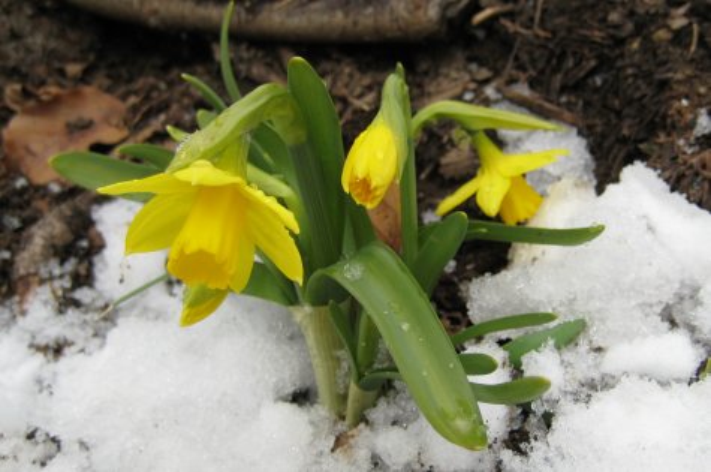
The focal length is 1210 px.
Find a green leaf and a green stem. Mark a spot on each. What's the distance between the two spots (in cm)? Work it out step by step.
Green leaf: pixel (318, 165), depth ≈ 32.2 cm
Green stem: pixel (409, 210), depth ≈ 33.2 cm
Difference in the image plane ≈ 2.7 cm
Depth difference = 33.2 − 32.2 = 1.0 cm
Total distance = √(difference in the image plane² + depth difference²) = √(2.7² + 1.0²) = 2.9 cm
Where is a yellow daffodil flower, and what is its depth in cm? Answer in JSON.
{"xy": [211, 228], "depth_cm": 28.8}
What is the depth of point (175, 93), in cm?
46.5
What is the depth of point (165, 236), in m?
0.304
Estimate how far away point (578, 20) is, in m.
0.431
